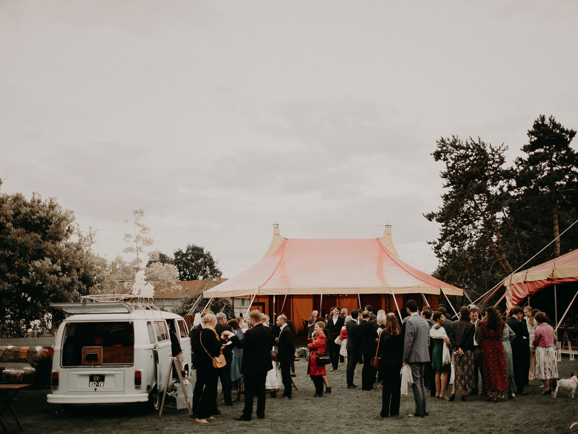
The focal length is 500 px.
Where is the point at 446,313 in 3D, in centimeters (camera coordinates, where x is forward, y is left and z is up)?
(1065, -340, -208)

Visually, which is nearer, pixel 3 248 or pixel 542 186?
pixel 3 248

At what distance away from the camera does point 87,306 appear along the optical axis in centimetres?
695

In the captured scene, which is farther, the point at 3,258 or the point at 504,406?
the point at 3,258

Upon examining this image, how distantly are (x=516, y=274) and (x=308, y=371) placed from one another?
28.9 ft

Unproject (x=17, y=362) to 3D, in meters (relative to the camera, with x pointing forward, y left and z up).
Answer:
(14.22, 7.65, -4.10)

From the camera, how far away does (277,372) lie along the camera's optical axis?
9.95 m

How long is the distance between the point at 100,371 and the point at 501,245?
2489 cm

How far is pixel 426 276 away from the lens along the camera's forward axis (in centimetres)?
1915

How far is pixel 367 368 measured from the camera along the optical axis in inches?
391

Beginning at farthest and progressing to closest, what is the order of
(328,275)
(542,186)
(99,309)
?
(542,186) > (328,275) > (99,309)

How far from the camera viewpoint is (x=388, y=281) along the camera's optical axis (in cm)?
1807

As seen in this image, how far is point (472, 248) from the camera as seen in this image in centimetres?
2776

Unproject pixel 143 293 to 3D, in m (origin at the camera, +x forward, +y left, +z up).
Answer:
(9.06, 2.62, -1.38)

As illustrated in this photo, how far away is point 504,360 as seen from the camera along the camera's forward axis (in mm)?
8341

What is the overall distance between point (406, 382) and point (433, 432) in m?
1.60

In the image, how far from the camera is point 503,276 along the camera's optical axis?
27.1 metres

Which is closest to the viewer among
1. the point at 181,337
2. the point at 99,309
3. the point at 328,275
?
the point at 99,309

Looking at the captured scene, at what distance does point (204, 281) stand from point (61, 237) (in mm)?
39748

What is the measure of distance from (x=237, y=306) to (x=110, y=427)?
1288 inches

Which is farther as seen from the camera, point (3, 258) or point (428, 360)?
point (3, 258)

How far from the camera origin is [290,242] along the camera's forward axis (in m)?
22.1

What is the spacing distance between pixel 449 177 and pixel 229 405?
75.1 feet
